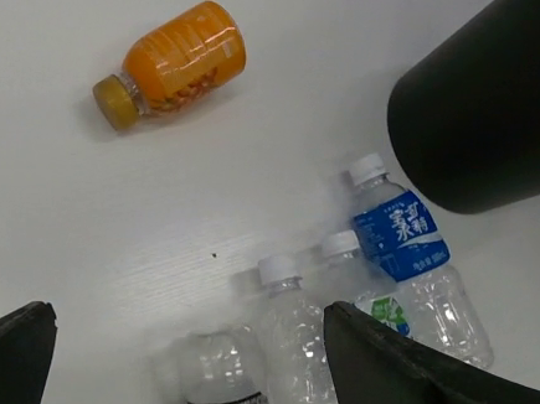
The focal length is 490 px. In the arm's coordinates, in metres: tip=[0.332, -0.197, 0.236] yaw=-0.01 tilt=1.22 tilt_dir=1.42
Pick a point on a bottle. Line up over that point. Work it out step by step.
Bottle: pixel (195, 52)
Going straight down, the gripper lands at: (90, 364)
Error right in the image ≈ 0.053 m
Error up in the image ≈ 0.230 m
Image right, in the arm's axes = (cos(yaw), sin(yaw)) = (cos(-0.01), sin(-0.01)) = (1.000, -0.010)
Image up, in the arm's axes = (-sin(yaw), cos(yaw)) = (0.010, 1.000)
Move = error right · image right + error up · image up = 0.053 · (1.000, -0.010) + 0.230 · (0.010, 1.000) = (0.055, 0.229) m
Goal = tip + move = (0.332, -0.197) + (0.055, 0.229) = (0.387, 0.032) m
Distance to move = √(0.055² + 0.229²) = 0.236 m
Lined up before moving (within 0.02 m)? 0.236 ≥ 0.02, so no
